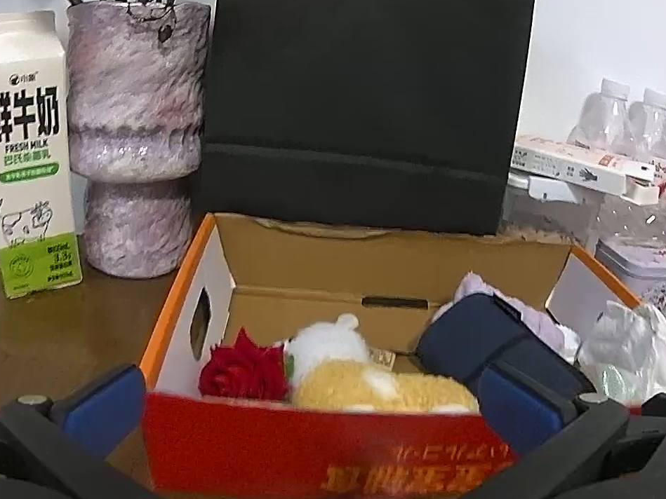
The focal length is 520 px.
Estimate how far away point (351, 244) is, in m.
0.430
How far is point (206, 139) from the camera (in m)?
0.408
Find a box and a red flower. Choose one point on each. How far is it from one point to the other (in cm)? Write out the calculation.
Box: pixel (271, 279), depth ≈ 44.0 cm
Red flower: pixel (243, 371), depth ≈ 27.7 cm
Difference in the image plane ≈ 3.8 cm
Depth difference = 44.0 − 27.7 = 16.3 cm
Distance = √(difference in the image plane² + depth difference²) = √(3.8² + 16.3²) = 16.7 cm
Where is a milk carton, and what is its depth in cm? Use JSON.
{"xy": [21, 61], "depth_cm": 33.5}
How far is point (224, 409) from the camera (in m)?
0.212
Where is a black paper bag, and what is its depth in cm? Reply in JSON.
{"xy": [368, 64], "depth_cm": 38.9}
